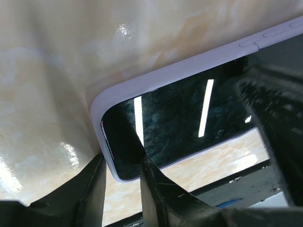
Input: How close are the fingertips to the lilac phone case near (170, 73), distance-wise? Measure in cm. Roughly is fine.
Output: About 6 centimeters.
